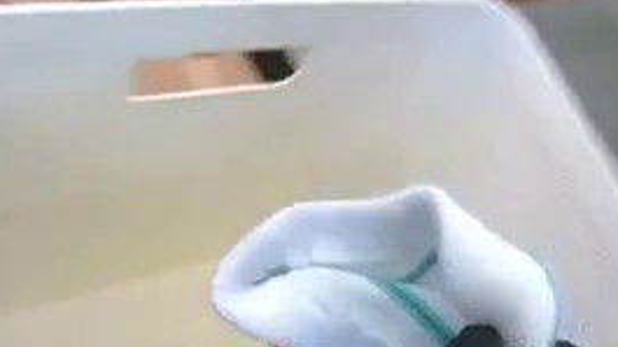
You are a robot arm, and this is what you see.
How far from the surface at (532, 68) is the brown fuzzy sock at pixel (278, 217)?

Not in frame

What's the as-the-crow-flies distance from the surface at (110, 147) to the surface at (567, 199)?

20.8 centimetres

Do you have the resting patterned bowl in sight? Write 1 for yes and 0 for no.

0

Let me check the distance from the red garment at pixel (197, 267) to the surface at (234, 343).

Not in the image

